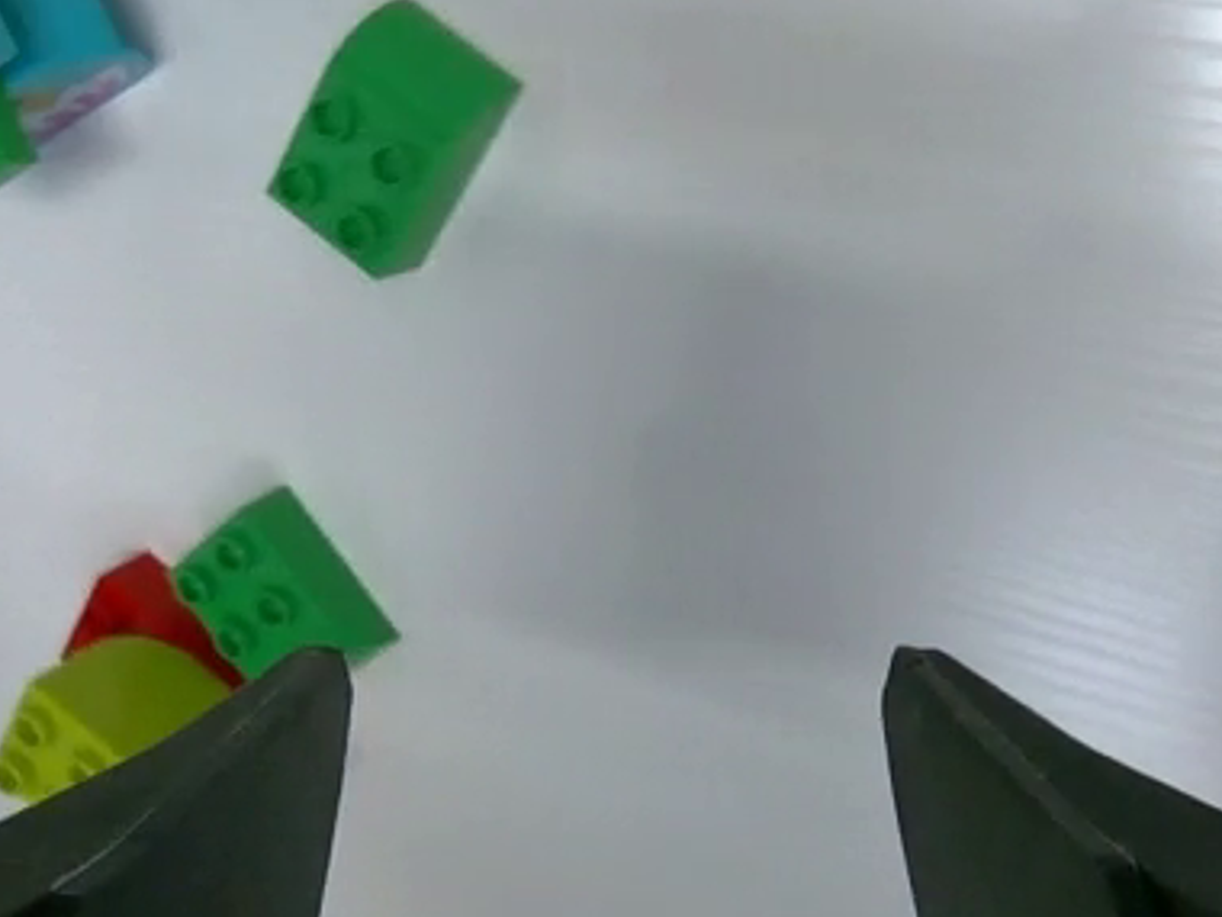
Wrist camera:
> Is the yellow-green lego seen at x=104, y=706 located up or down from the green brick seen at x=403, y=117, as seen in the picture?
down
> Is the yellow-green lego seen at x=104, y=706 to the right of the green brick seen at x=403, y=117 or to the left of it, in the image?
left
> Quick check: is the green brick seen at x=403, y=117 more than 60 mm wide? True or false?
false
